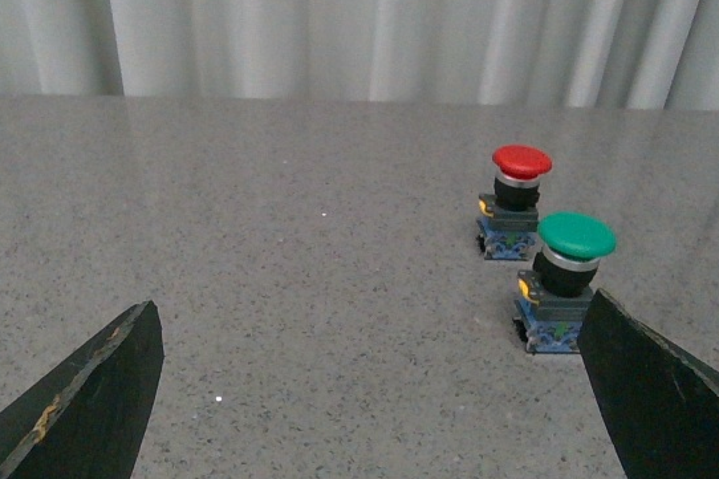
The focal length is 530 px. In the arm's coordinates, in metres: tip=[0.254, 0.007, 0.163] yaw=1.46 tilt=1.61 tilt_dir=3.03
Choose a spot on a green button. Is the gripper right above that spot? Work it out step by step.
Green button: at (563, 296)
Going straight down, the gripper lands: below the picture
Error right in the picture ≈ 0.129 m
Error up in the picture ≈ 0.149 m
Picture right, in the arm's axes = (cos(yaw), sin(yaw)) = (cos(1.46), sin(1.46)) = (0.111, 0.994)
Picture up, in the arm's axes = (-sin(yaw), cos(yaw)) = (-0.994, 0.111)
Move = error right · picture right + error up · picture up = 0.129 · (0.111, 0.994) + 0.149 · (-0.994, 0.111) = (-0.134, 0.145) m
Goal = tip + move = (0.254, 0.007) + (-0.134, 0.145) = (0.120, 0.152) m
Distance to move = √((-0.134)² + 0.145²) = 0.197 m
Lined up (within 0.02 m)? 0.197 ≥ 0.02, so no
